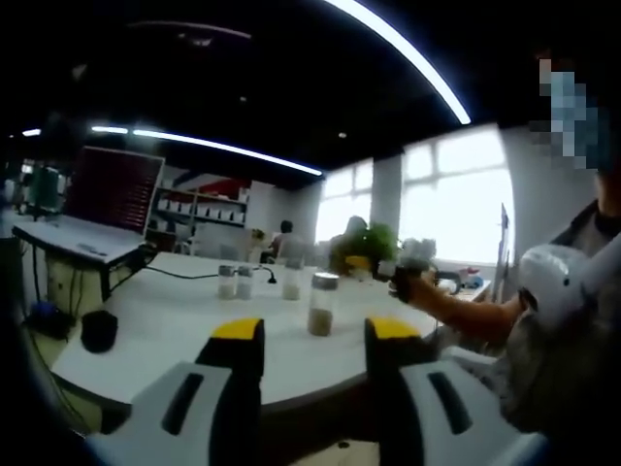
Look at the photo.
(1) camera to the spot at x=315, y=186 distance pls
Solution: 516.5 centimeters.
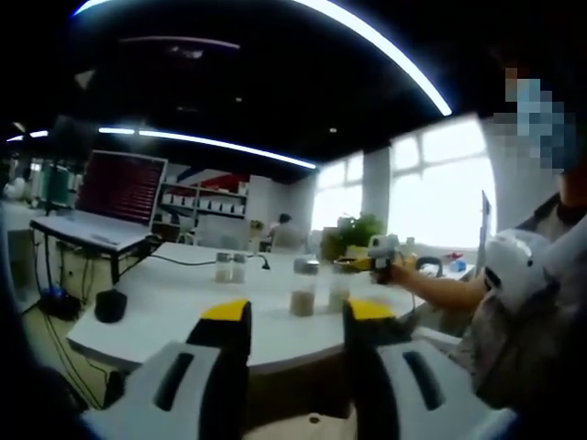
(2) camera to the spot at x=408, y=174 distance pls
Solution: 260.0 centimeters.
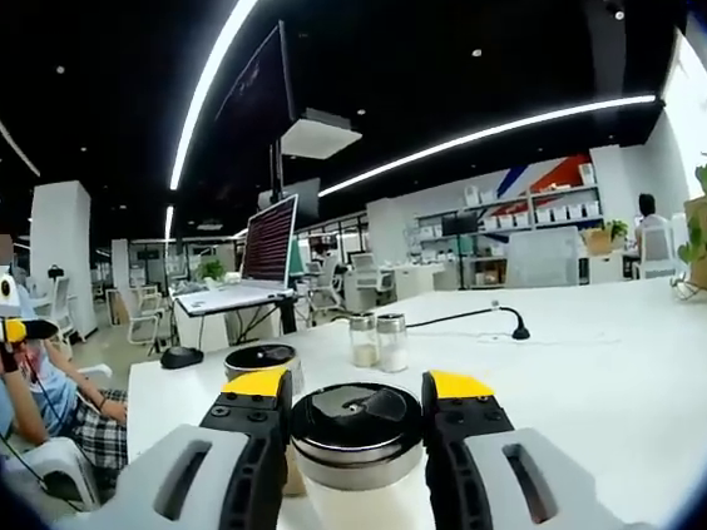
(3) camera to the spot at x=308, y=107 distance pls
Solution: 281.1 centimeters.
